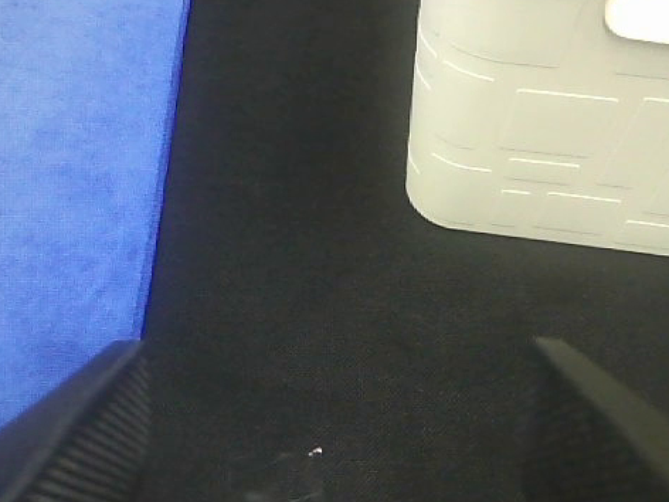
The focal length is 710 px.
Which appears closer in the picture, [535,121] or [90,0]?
[535,121]

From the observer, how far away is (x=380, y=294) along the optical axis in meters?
0.402

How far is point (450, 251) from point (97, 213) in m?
0.212

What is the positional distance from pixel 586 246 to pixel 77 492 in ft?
1.269

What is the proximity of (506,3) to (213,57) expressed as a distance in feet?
0.911

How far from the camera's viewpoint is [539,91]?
32.8cm

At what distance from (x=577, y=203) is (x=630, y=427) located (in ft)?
1.060

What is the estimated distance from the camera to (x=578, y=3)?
0.284 metres

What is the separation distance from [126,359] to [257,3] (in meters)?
0.495

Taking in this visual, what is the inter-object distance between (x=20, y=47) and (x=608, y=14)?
40.7 centimetres

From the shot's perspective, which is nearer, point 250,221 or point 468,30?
point 468,30

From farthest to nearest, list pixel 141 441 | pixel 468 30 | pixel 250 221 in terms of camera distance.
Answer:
pixel 250 221 → pixel 468 30 → pixel 141 441

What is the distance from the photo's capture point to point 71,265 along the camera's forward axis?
402 millimetres

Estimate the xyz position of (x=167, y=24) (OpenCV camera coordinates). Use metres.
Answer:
(-0.127, -0.172, 0.532)

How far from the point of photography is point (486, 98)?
13.24 inches

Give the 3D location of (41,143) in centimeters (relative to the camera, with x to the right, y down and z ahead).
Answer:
(-18.8, -6.9, 45.4)

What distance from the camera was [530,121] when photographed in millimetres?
344

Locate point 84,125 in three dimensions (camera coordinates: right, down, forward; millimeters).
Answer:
(-165, -83, 465)

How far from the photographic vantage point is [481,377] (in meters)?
0.376

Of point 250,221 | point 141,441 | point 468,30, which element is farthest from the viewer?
point 250,221

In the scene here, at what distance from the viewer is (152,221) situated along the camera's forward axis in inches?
16.66

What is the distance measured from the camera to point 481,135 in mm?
358

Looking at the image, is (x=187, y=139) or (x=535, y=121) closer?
(x=535, y=121)
